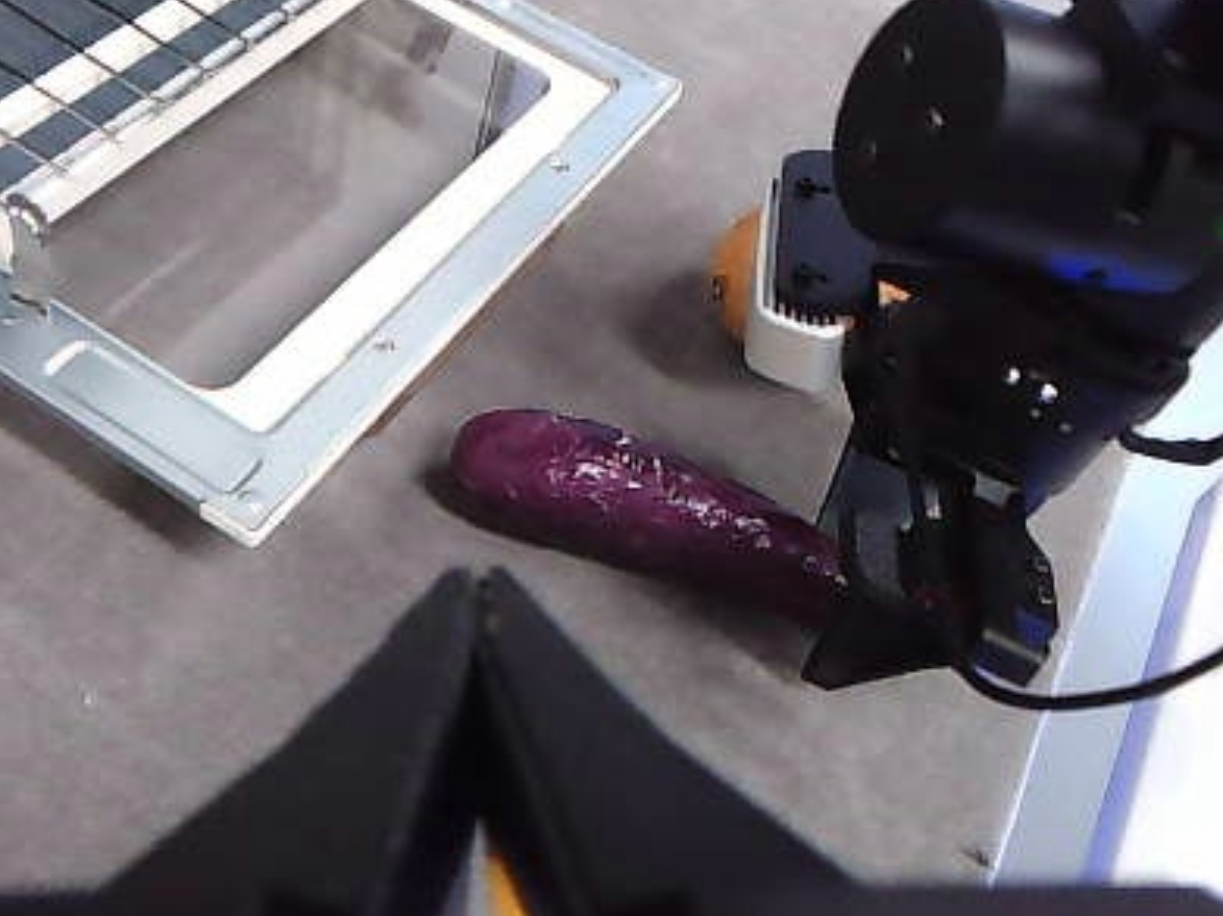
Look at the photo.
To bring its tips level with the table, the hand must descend 28 cm.
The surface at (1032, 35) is 22 cm above the table.
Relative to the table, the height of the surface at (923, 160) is 19 cm.
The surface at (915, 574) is 8 cm above the table.
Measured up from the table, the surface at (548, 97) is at 4 cm.
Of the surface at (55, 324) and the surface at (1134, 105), the surface at (55, 324) is lower.
